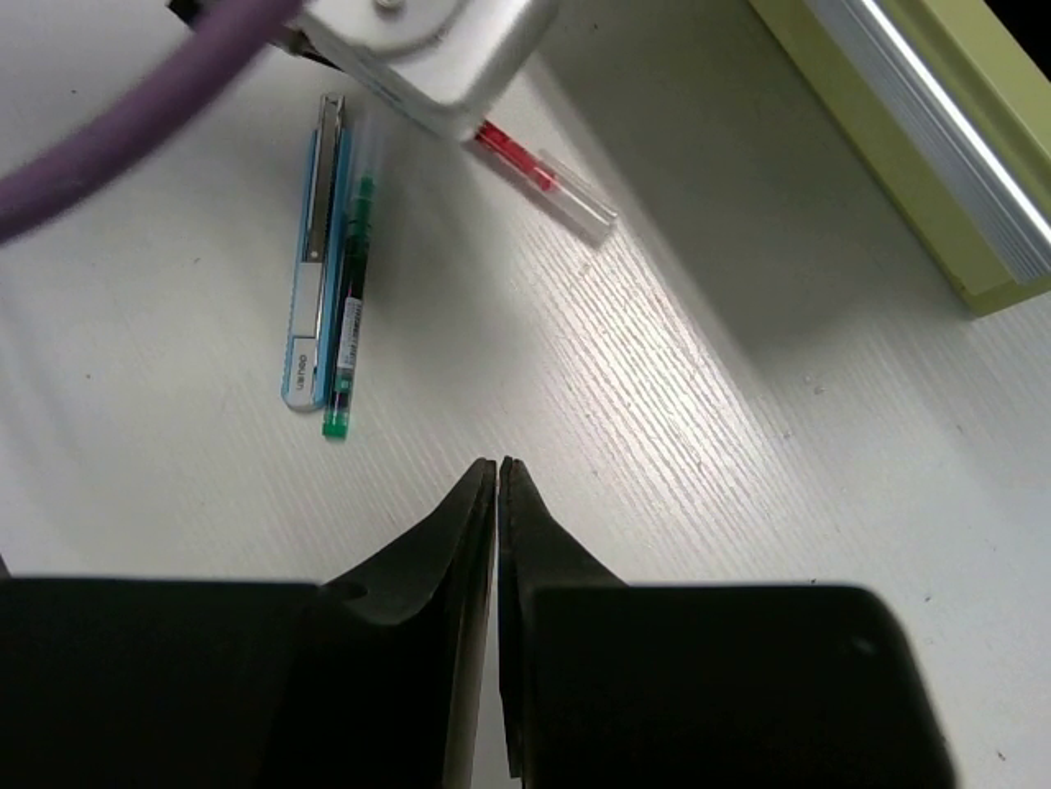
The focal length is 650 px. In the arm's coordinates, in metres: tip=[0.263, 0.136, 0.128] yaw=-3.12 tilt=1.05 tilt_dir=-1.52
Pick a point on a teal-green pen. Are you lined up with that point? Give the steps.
Teal-green pen: pixel (367, 143)
Going straight down, the gripper lands at: (523, 490)
Offset right in the image ≈ -0.071 m
Offset up in the image ≈ 0.152 m
Image right, in the arm's axes = (cos(yaw), sin(yaw)) = (cos(-3.12), sin(-3.12)) = (-1.000, -0.022)
Image up, in the arm's axes = (-sin(yaw), cos(yaw)) = (0.022, -1.000)
Move = offset right × image right + offset up × image up = -0.071 × (-1.000, -0.022) + 0.152 × (0.022, -1.000) = (0.074, -0.150) m
Goal = tip + move = (0.263, 0.136) + (0.074, -0.150) = (0.337, -0.014) m
Length of the move = √(0.074² + (-0.150)²) = 0.167 m
Lined up (within 0.02 m)? 0.167 ≥ 0.02, so no
